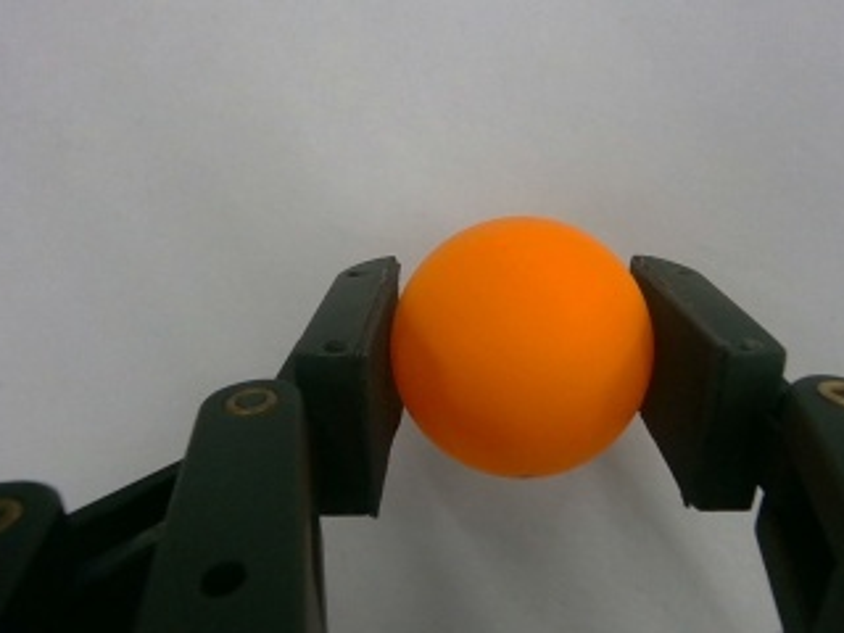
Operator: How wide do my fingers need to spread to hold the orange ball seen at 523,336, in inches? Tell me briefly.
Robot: For the orange ball seen at 523,336, the width is 1.7 inches.
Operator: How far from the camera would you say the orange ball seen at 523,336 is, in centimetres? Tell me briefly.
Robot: Along the camera's viewing axis, the orange ball seen at 523,336 is 8.6 centimetres out.
